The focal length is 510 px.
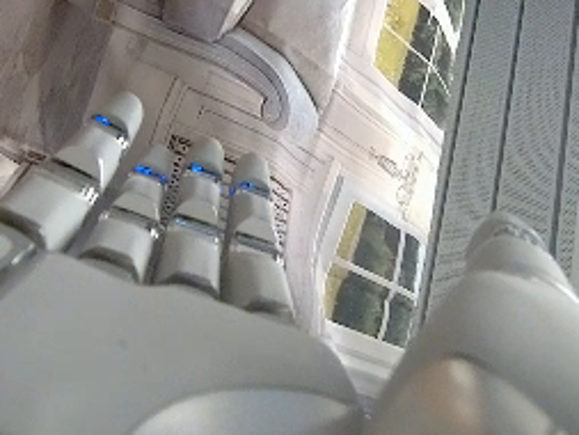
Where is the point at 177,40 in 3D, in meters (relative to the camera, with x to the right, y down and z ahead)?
(-0.139, -0.203, 0.604)

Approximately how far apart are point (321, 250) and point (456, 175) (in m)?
1.16

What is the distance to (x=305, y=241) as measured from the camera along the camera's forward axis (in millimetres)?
711

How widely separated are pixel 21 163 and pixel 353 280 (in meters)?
0.48

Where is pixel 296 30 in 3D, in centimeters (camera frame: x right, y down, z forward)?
(0.8, -23.8, 67.8)

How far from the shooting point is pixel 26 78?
57.7 cm

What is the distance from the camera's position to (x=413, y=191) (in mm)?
849

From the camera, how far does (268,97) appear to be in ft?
2.12

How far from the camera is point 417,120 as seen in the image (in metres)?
0.85

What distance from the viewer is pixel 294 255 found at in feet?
2.26

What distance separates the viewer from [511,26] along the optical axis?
1.81m

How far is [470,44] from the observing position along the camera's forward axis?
1921mm

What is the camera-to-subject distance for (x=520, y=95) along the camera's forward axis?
5.525 ft

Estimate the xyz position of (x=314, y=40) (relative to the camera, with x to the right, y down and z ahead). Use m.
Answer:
(0.034, -0.232, 0.697)
